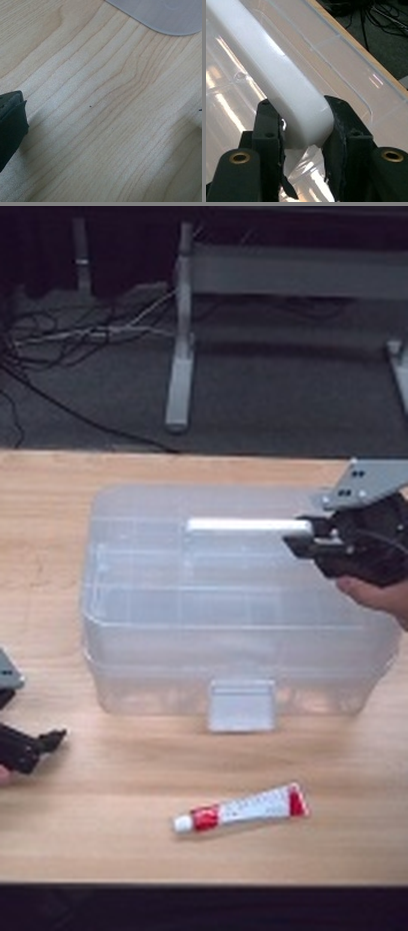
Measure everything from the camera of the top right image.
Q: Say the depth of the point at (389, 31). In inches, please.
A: Depth: 68.8 in.
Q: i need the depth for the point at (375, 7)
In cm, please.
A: Estimated at 186.8 cm.
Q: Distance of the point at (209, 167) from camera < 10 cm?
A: No
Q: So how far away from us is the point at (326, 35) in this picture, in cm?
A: 46.5 cm, roughly.
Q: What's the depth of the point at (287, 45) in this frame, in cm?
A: Roughly 42.0 cm.
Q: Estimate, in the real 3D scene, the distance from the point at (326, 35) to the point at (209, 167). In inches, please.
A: 12.3 in or so.
